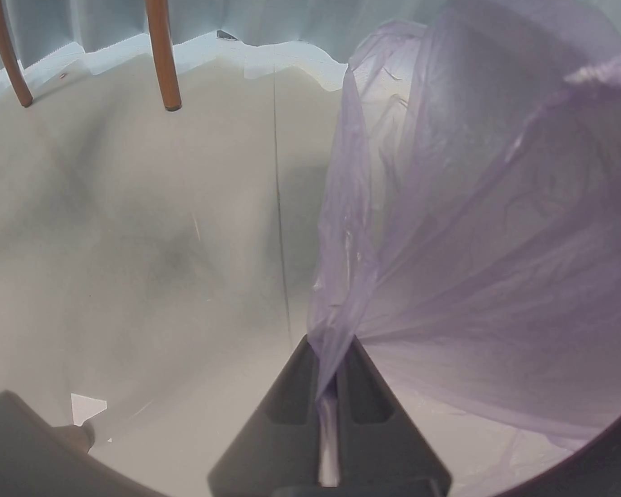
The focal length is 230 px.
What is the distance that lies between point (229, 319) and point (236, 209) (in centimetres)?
12.2

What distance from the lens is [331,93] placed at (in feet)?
1.376

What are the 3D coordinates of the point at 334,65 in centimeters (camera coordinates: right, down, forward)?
(5.8, -46.2, 48.0)

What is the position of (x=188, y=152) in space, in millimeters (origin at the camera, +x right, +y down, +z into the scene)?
(-166, -123, 278)

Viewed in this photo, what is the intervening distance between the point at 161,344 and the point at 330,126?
0.393m

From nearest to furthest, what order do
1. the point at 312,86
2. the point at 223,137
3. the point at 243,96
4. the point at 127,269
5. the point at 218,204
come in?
the point at 127,269 < the point at 218,204 < the point at 223,137 < the point at 243,96 < the point at 312,86

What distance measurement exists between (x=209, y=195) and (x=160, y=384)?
0.667ft

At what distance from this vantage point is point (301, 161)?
0.322m

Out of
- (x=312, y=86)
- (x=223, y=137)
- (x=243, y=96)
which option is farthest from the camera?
(x=312, y=86)

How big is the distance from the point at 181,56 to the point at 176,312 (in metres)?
0.506

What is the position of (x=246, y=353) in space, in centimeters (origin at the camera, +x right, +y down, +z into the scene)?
(-5.9, 9.9, 21.1)

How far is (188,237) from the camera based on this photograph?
0.238 m

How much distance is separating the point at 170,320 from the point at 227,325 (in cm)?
5.5

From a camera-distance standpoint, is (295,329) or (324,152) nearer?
(295,329)

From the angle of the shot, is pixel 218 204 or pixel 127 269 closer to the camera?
pixel 127 269

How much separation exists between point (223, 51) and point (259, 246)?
479 millimetres

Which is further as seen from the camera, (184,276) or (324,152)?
(324,152)

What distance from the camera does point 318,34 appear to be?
1.334 ft

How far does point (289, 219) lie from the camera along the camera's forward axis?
278mm

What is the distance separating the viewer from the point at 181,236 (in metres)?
0.236

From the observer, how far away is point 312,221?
287 millimetres

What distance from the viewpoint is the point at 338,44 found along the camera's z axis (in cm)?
39.4

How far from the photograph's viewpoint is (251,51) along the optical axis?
0.421 metres
